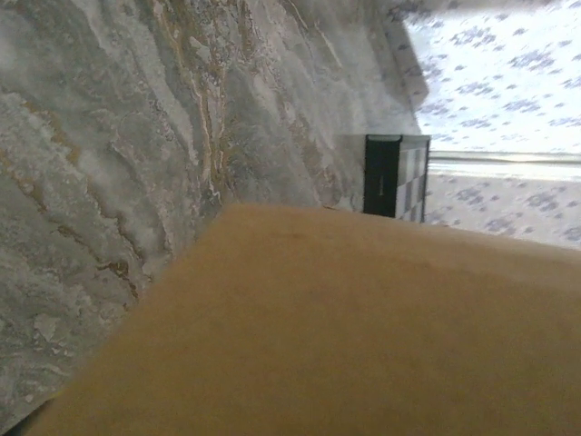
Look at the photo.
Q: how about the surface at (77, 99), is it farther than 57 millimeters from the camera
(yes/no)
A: Yes.
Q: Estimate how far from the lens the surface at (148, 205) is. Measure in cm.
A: Approx. 16.5 centimeters.
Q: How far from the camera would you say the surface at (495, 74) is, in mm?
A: Approx. 479 millimeters.
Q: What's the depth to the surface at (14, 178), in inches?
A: Approx. 4.6 inches.
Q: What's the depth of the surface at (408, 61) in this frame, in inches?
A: Approx. 19.2 inches.
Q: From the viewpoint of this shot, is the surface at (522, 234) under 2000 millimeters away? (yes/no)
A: Yes.
